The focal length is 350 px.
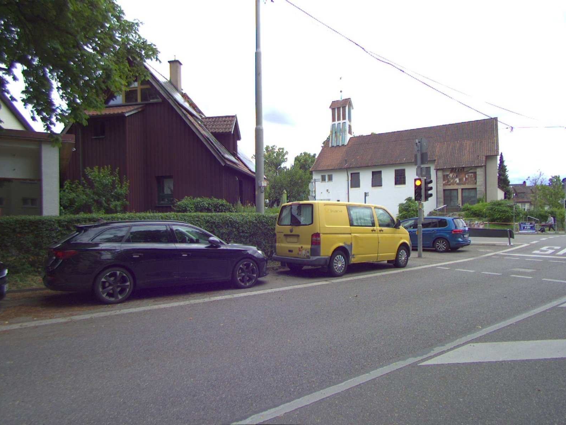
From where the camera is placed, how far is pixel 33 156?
11878 mm

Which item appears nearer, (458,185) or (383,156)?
(458,185)

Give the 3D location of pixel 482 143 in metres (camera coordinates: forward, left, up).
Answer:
(46.08, -25.57, 8.48)

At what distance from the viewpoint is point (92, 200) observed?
14.0 metres

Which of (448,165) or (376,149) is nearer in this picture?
(448,165)

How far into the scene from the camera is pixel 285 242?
9458 mm

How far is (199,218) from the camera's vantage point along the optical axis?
9688mm

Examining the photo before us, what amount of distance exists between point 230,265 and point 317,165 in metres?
49.8

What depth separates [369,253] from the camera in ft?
33.3

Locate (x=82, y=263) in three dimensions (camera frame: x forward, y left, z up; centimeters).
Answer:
(576, 342, -84)

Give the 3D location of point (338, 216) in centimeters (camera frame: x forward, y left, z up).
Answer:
(943, -147, -12)

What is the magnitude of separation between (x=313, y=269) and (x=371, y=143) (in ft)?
160

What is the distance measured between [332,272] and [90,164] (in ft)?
40.1

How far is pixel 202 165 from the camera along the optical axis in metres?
15.9

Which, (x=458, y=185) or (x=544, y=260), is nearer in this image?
(x=544, y=260)

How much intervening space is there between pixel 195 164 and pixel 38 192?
20.7 feet

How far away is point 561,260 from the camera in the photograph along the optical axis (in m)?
12.0

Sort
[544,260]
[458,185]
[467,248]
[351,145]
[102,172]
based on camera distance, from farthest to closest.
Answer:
[351,145] > [458,185] > [467,248] > [102,172] > [544,260]

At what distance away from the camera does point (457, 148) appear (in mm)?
46951

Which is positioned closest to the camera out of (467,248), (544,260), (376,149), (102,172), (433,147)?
(544,260)

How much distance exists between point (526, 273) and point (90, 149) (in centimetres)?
1667

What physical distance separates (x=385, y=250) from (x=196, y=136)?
9.88 meters

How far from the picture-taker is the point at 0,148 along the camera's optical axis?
11332mm
